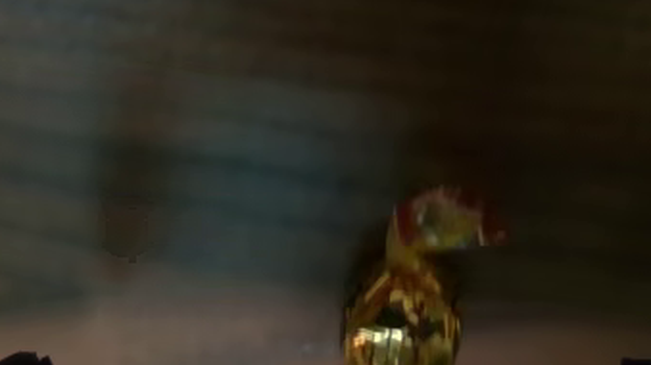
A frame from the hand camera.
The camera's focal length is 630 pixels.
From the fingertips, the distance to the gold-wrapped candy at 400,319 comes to 1.1cm.
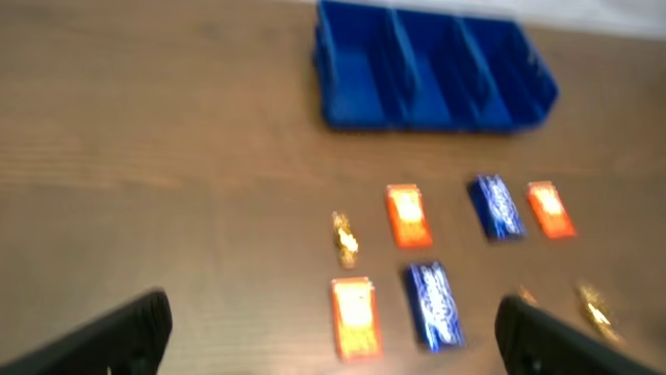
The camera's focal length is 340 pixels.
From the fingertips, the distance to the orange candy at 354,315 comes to 23.3cm.
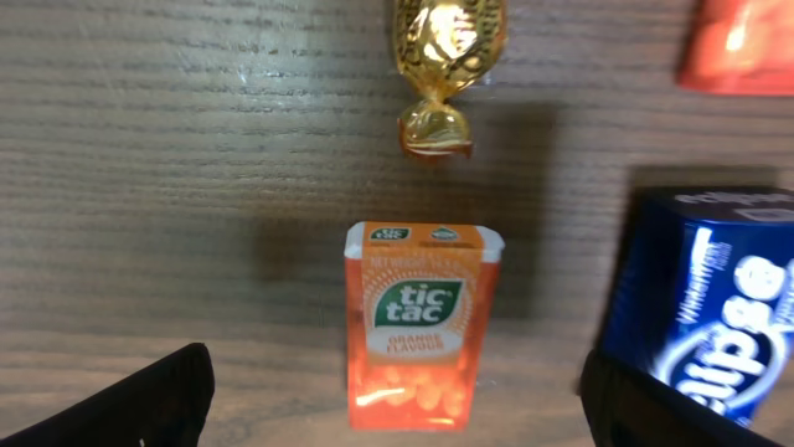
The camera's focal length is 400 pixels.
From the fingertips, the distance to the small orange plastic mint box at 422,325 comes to 1.4cm.
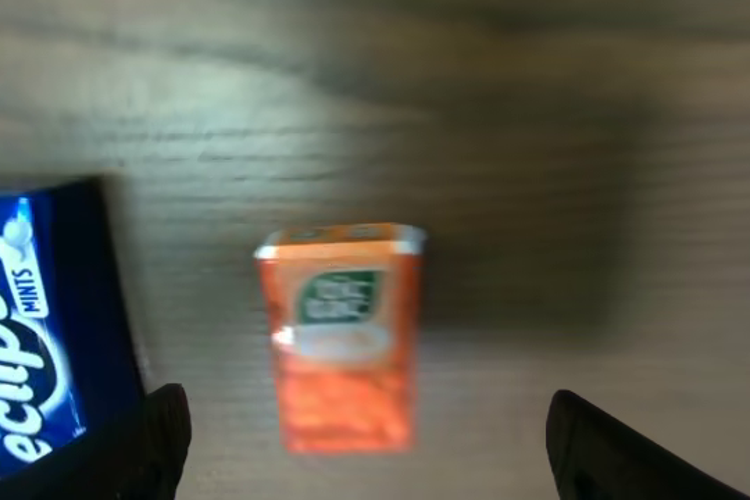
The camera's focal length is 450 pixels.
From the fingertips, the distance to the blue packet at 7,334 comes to 8.9cm.
